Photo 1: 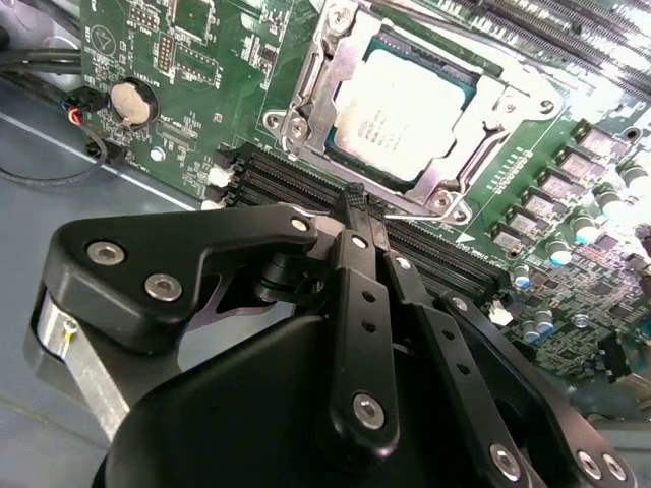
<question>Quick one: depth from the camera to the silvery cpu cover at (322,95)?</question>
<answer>16.0 centimeters</answer>
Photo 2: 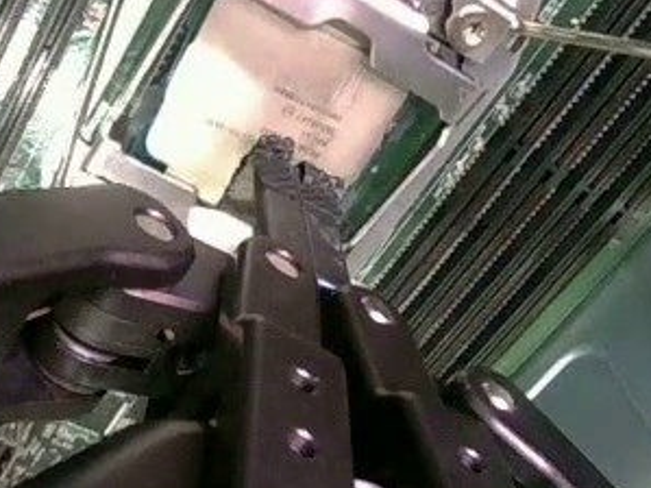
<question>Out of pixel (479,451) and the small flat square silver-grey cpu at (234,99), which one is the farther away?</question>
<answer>The small flat square silver-grey cpu at (234,99)</answer>
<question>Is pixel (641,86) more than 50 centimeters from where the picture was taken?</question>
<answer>Nope</answer>
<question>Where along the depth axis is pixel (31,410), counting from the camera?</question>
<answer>10.1 centimeters</answer>
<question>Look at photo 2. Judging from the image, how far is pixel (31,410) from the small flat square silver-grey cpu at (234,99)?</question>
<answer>8.8 centimeters</answer>
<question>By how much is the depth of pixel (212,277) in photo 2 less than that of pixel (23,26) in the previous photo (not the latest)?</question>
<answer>8.3 centimeters</answer>
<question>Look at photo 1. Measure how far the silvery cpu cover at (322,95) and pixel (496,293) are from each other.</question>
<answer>11.7 centimeters</answer>
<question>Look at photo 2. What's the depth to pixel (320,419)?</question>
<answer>8.8 centimeters</answer>
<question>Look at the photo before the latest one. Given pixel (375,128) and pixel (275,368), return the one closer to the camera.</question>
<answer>Pixel (275,368)</answer>
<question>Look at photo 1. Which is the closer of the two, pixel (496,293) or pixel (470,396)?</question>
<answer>Pixel (470,396)</answer>
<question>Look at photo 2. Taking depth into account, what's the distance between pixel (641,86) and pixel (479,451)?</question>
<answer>11.7 centimeters</answer>
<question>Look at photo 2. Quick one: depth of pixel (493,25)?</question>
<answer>17.5 centimeters</answer>
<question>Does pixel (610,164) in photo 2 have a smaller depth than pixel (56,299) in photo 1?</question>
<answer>Nope</answer>
